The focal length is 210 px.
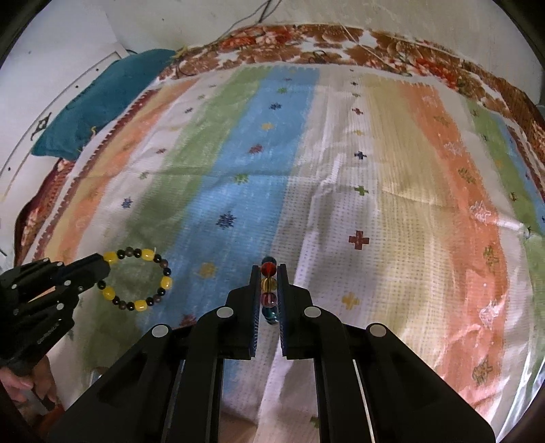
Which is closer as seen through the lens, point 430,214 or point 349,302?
point 349,302

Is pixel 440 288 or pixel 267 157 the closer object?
pixel 440 288

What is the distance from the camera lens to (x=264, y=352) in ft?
0.510

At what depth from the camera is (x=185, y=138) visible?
0.329m

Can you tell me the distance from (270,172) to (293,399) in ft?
0.799

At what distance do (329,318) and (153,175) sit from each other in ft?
1.087

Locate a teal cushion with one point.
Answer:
(102, 99)

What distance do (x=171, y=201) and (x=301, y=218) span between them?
17.5 cm

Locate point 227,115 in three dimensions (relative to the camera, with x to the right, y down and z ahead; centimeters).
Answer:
(-8.1, -19.4, 33.9)

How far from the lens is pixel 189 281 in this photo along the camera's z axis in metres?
0.201

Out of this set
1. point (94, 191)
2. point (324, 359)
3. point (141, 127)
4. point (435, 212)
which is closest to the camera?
point (324, 359)

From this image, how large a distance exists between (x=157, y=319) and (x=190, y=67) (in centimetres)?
77.5

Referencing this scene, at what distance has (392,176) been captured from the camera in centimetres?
21.7

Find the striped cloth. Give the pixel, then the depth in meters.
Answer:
(392,177), 0.216 meters

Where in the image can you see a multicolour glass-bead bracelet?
(268, 299)

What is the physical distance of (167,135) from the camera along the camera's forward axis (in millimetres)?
347

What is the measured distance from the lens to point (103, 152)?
1.312 ft

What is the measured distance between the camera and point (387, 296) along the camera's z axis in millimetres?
159

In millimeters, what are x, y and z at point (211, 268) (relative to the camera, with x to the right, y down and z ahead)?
(-62, 46, 205)

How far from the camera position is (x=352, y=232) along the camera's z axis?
19.3cm
